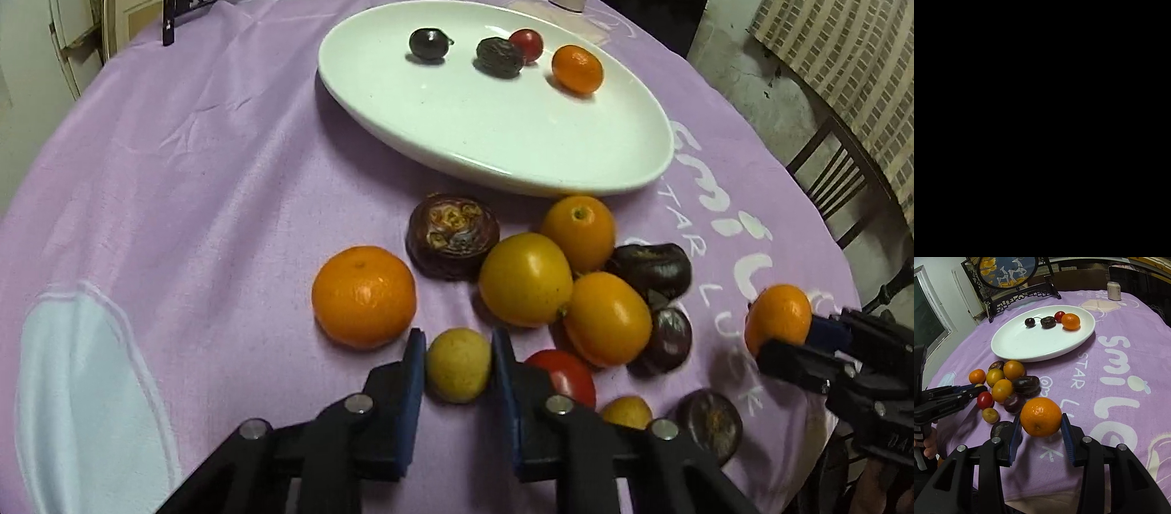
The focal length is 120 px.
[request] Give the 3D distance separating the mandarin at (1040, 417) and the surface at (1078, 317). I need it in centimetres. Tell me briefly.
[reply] 24.6 centimetres or so.
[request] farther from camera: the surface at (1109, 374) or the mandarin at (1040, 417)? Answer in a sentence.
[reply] The surface at (1109, 374), it's more distant.
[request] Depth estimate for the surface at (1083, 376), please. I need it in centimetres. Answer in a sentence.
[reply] The camera is 18.4 centimetres from the surface at (1083, 376).
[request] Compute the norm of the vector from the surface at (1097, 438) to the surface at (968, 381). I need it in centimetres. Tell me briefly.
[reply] Just about 28.7 centimetres.
